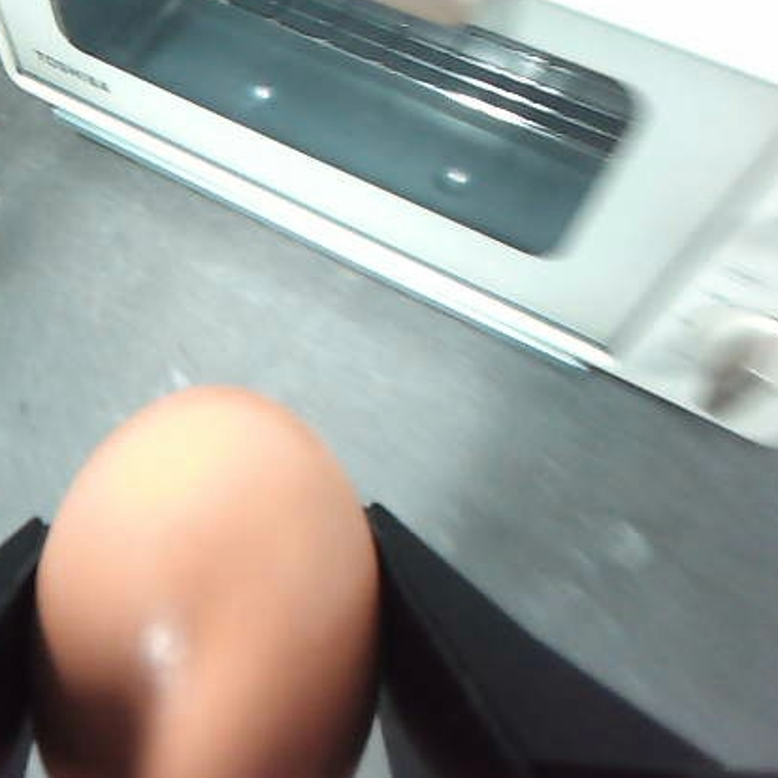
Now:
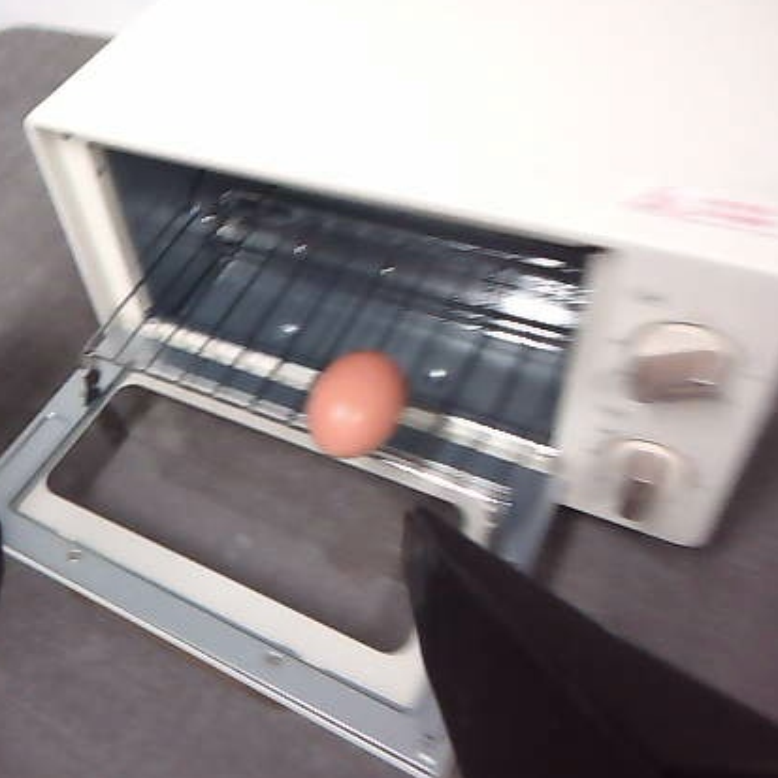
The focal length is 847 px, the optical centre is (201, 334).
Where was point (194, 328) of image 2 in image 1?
[132, 78]
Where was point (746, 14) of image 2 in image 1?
out of view
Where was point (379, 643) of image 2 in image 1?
hidden
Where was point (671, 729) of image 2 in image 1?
on the gripper
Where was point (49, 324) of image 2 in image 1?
out of view
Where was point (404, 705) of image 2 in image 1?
hidden
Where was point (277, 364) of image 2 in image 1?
[246, 143]
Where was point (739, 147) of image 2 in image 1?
out of view
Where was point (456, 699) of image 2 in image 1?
on the gripper
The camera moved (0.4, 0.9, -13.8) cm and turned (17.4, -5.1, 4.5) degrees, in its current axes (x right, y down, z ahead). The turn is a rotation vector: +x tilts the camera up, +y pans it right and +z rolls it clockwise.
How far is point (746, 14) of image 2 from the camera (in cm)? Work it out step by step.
In image 1: out of view, so can't triangulate
Estimated depth ~ 38.6 cm
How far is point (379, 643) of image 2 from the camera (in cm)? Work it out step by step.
In image 1: hidden, so can't triangulate
Estimated depth ~ 43.2 cm
